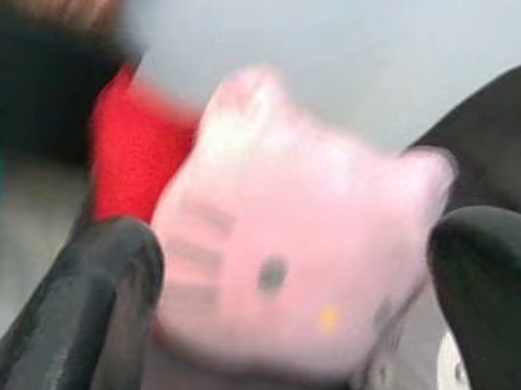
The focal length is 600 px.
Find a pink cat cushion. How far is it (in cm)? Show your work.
Location: (291, 227)
Edges: (169, 183), (409, 297)
Apparent size = √((409 - 169)² + (297 - 183)²) = 266 px
Real size ≈ 33.8 cm
Distance from the camera = focal length · real size / apparent size = 600 · 33.8 / 266 = 76.2 cm
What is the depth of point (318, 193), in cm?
72.0
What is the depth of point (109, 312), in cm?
7.2
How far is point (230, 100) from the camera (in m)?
0.738
